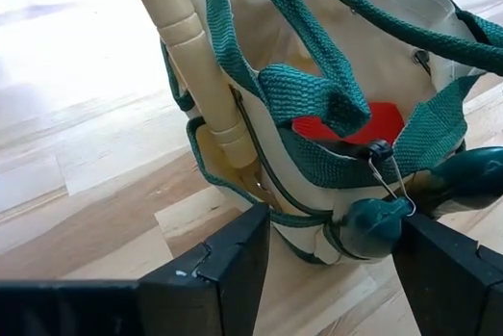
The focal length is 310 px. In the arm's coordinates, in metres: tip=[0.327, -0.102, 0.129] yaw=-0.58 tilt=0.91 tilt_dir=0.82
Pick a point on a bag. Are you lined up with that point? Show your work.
Bag: pixel (334, 62)
Where the gripper would land, going straight down: (277, 286)
Offset right in the image: about -0.004 m
Offset up in the image: about 0.046 m
Image right, in the arm's axes = (cos(yaw), sin(yaw)) = (cos(-0.58), sin(-0.58)) = (0.836, -0.548)
Image up, in the arm's axes = (-sin(yaw), cos(yaw)) = (0.548, 0.836)
Move = offset right * image right + offset up * image up = -0.004 * (0.836, -0.548) + 0.046 * (0.548, 0.836) = (0.022, 0.041) m
Goal = tip + move = (0.327, -0.102) + (0.022, 0.041) = (0.349, -0.061) m
Length of the move = sqrt(0.022^2 + 0.041^2) = 0.047 m
Lined up (within 0.02 m)? 0.047 >= 0.02, so no
